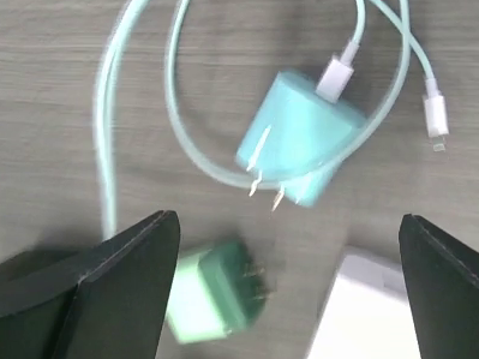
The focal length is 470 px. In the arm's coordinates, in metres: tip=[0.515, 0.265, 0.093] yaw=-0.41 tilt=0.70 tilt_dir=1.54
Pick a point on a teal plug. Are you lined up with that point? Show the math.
Teal plug: at (298, 127)
Where the gripper would land, going straight down: (323, 184)
Offset right in the image ≈ -0.010 m
Offset up in the image ≈ 0.024 m
Image right, in the arm's axes = (cos(yaw), sin(yaw)) = (cos(-0.41), sin(-0.41)) = (0.917, -0.399)
Image up, in the arm's axes = (-sin(yaw), cos(yaw)) = (0.399, 0.917)
Move = offset right * image right + offset up * image up = -0.010 * (0.917, -0.399) + 0.024 * (0.399, 0.917) = (0.000, 0.026) m
Target = tip + move = (0.515, 0.265) + (0.000, 0.026) = (0.515, 0.291) m
Distance to move = sqrt(0.000^2 + 0.026^2) = 0.026 m
Lined up (within 0.02 m)? 0.026 >= 0.02, so no
